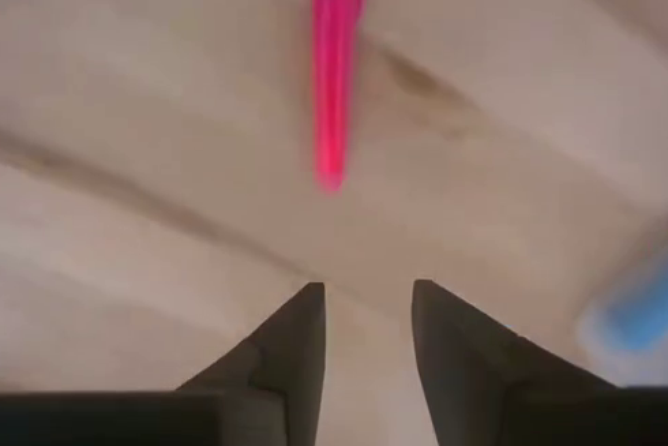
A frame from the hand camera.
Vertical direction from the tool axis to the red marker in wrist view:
up
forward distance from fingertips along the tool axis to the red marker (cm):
5
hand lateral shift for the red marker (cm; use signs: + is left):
+1
